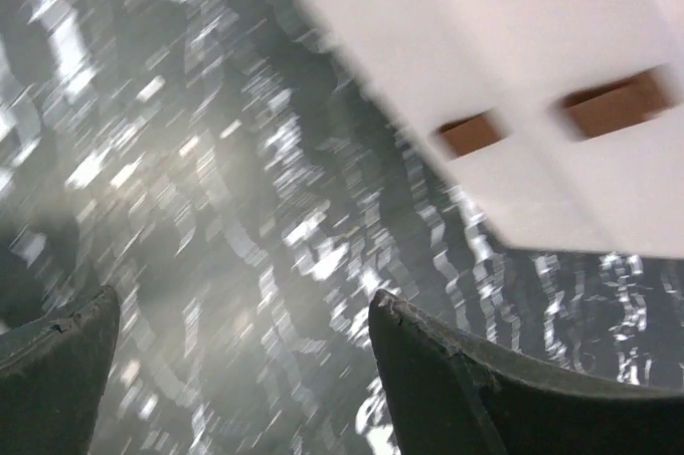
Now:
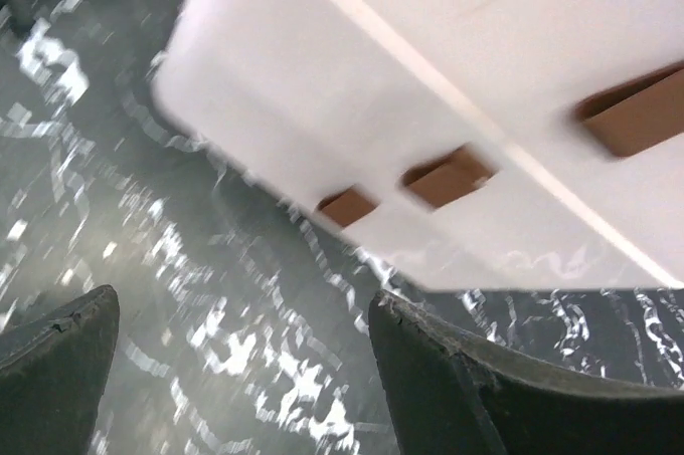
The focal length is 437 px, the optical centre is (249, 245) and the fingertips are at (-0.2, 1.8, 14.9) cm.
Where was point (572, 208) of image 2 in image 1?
out of view
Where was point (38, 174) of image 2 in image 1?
[175, 39]
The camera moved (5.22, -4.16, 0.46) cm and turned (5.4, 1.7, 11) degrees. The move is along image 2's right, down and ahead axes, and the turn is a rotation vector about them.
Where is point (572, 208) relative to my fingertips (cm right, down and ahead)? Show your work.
In image 1: out of view, so can't triangulate
Estimated depth ≈ 17.9 cm
Right of the camera ≈ 13.5 cm
Down from the camera ≈ -1.5 cm
From the fingertips = (right, down, depth) - fingertips = (13.5, -1.5, 17.9) - (-0.2, 1.8, 14.9) = (13.7, -3.3, 3.0) cm
Is that point where the fingertips would close? no
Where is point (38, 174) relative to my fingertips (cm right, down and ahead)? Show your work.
In image 1: (175, 39)
Lens distortion: small
With the camera's turn undone = (175, 39) rotated by (-5.4, -1.7, -11) degrees = (132, 104)
Parallax in x = 132 - 38 = 94 px
Pixels from centre = 132 - 249 = -117 px
Depth = (focal length * move right - pixels from centre * move ahead) / parallax = (437 * 5.22 - (-117) * 0.46) / 94 = (2281.14 - (-53.82)) / 94 = 2334.96 / 94 = 24.8 cm
Right of the camera = (x - centre x) * depth / focal length = (38 - 249) * 24.8 / 437 = -12.0 cm
Down from the camera = (y - centre y) * depth / focal length = (174 - 245) * 24.8 / 437 = -4.0 cm
From the fingertips = (right, down, depth) - fingertips = (-12.0, -4.0, 24.8) - (-0.2, 1.8, 14.9) = (-11.8, -5.8, 9.9) cm
Is that point where the fingertips would close? no
